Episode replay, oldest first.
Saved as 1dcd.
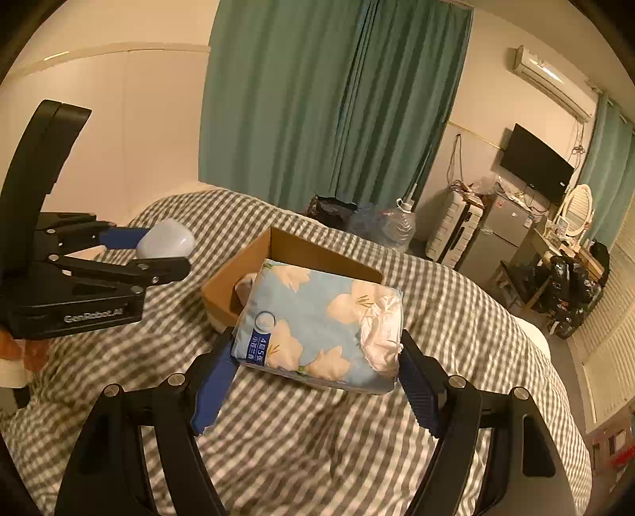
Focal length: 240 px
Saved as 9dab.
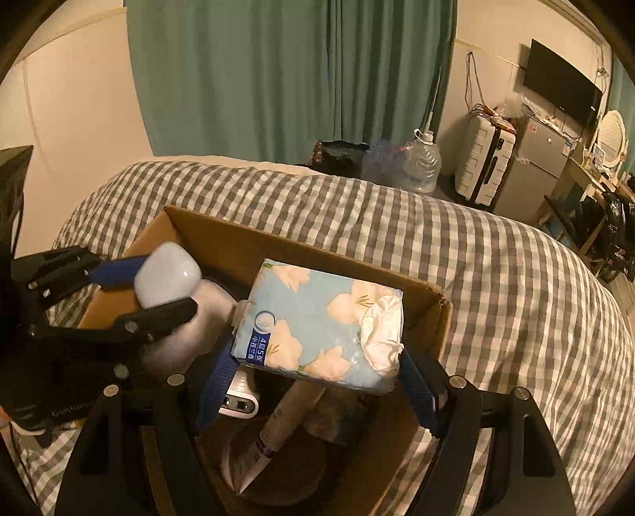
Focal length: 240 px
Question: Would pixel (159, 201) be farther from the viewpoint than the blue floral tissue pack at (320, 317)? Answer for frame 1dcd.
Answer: Yep.

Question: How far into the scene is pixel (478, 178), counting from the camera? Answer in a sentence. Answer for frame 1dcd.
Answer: Measured from the camera, pixel (478, 178) is 166.0cm away.

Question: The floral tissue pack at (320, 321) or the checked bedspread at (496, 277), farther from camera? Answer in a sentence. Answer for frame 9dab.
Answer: In terms of distance to the camera, between the floral tissue pack at (320, 321) and the checked bedspread at (496, 277) the larger belongs to the checked bedspread.

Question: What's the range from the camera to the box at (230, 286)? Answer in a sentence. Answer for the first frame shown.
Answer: The box at (230, 286) lies at roughly 37.7cm from the camera.

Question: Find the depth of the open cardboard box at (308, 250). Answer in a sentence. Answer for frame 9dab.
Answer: The open cardboard box at (308, 250) sits 13.7cm from the camera.

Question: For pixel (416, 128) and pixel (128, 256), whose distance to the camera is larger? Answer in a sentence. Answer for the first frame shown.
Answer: Between pixel (416, 128) and pixel (128, 256), the one lying at greater depth is pixel (416, 128).

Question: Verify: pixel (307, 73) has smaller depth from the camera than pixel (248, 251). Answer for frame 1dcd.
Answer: Nope.

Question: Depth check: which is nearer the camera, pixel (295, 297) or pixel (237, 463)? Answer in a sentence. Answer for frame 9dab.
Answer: From the camera's viewpoint, the closer of pixel (295, 297) and pixel (237, 463) is pixel (295, 297).

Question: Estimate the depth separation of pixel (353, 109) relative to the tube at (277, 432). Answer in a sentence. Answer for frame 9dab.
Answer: From the viewpoint, pixel (353, 109) is farther than the tube at (277, 432) by approximately 155.6cm.

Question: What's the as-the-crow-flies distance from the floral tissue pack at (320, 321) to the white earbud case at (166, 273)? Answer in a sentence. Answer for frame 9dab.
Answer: From the floral tissue pack at (320, 321) to the white earbud case at (166, 273) it is 10.1cm.

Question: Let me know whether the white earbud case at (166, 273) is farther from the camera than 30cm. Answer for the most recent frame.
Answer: Nope.

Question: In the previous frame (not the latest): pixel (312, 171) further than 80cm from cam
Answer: Yep.

